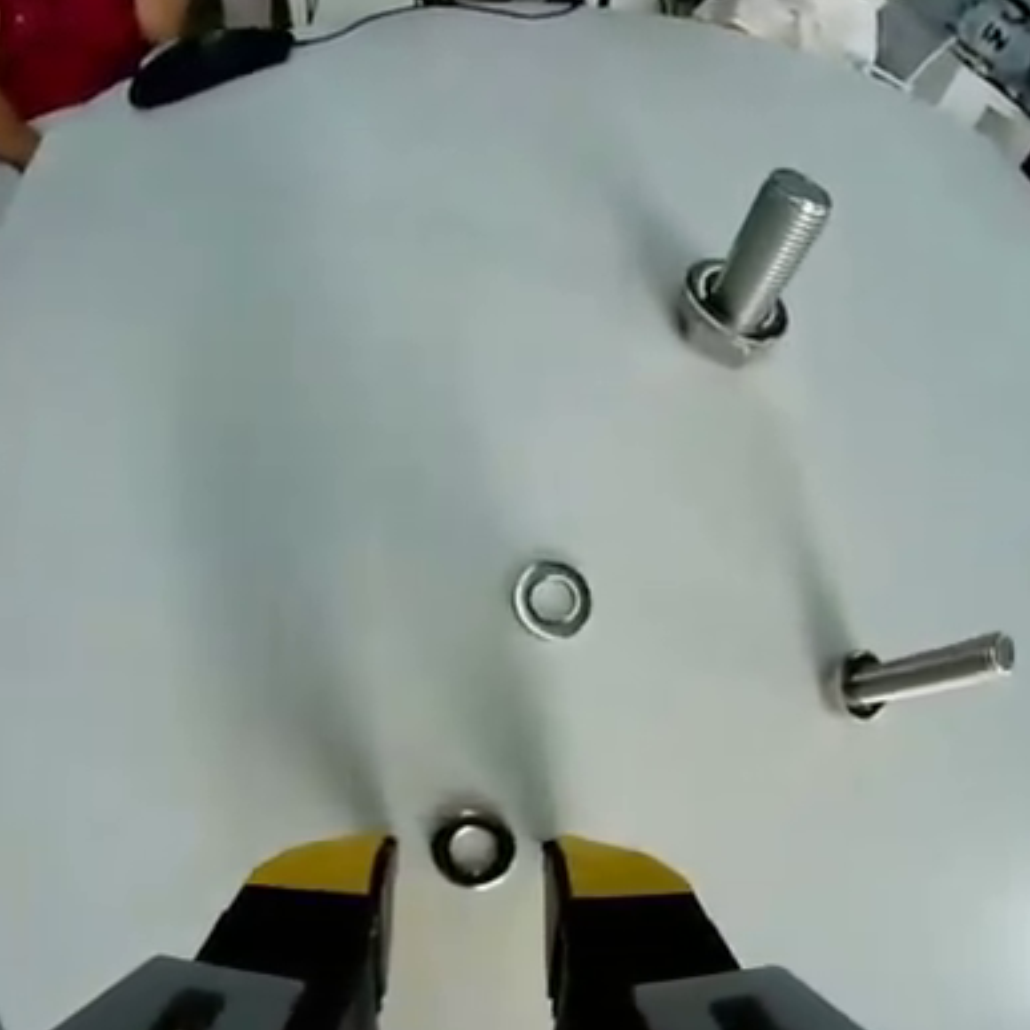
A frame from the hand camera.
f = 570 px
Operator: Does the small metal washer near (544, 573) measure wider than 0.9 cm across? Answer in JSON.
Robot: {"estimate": true}
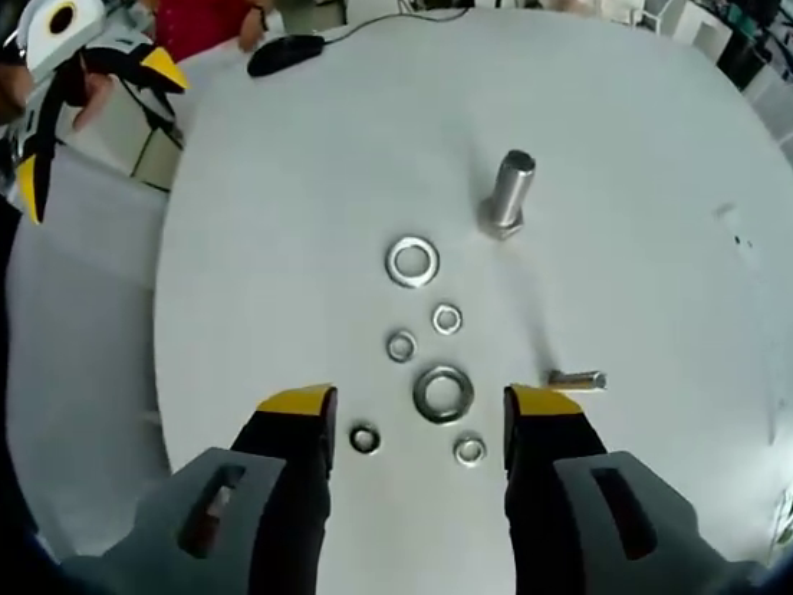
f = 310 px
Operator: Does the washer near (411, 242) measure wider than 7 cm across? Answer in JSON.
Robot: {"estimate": false}
